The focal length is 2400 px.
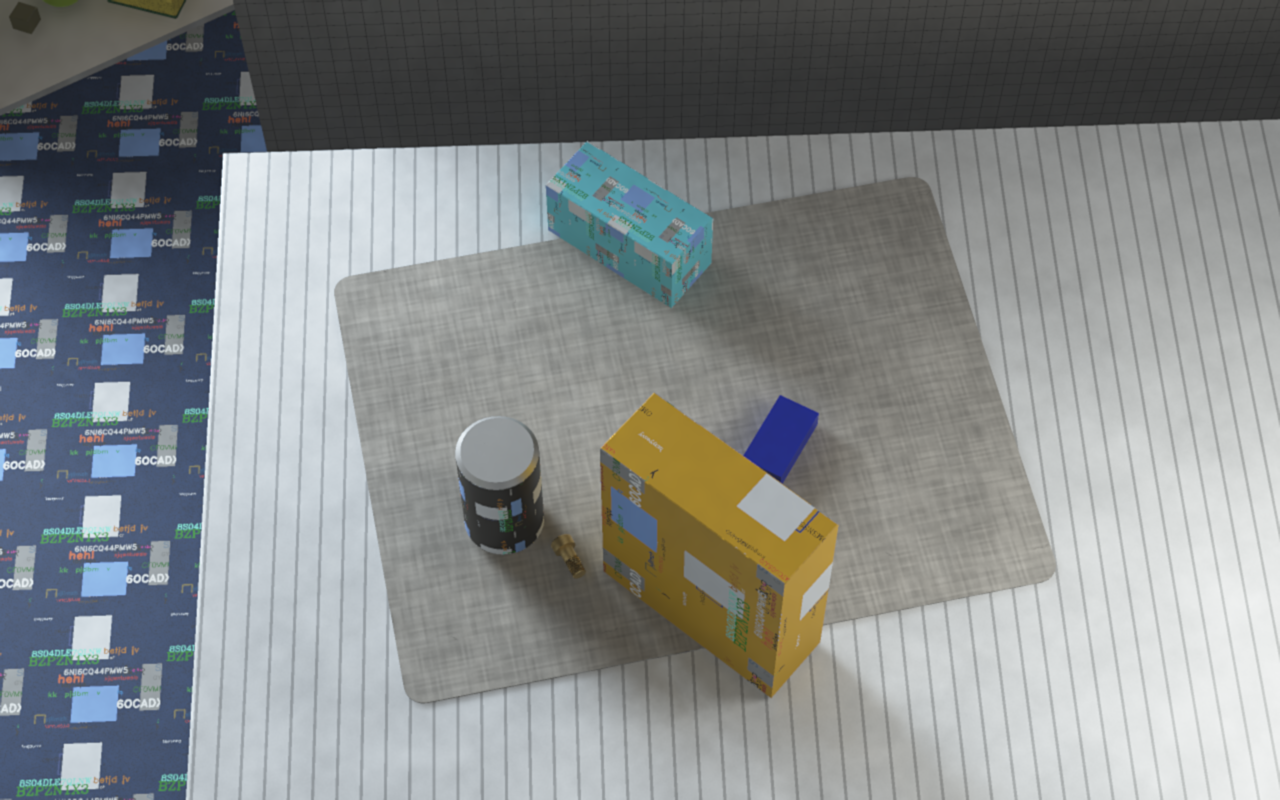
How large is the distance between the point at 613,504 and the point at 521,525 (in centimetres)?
11.7

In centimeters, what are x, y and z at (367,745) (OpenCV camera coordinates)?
(-21.5, 27.3, 189.8)

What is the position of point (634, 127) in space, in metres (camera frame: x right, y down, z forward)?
(-0.006, -0.290, 2.556)

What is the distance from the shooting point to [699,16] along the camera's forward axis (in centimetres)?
240.1

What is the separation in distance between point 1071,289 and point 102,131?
5.488ft

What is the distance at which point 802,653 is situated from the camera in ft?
6.27

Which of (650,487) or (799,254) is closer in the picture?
(650,487)

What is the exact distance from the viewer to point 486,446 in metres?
1.89

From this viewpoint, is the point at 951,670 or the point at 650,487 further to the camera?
the point at 951,670

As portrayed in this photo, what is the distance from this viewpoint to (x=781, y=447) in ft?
6.59

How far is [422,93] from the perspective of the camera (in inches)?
98.06

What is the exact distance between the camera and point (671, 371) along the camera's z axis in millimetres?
2069

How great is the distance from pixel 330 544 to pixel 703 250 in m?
0.41

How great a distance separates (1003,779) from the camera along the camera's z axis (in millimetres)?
1883

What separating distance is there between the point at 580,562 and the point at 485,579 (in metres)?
0.08

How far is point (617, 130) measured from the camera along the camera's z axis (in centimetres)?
255.9

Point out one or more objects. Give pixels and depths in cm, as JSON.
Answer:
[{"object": "can", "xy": [500, 484], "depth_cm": 187.6}, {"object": "bolt", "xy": [568, 554], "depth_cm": 196.4}]

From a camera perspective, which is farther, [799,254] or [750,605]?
[799,254]
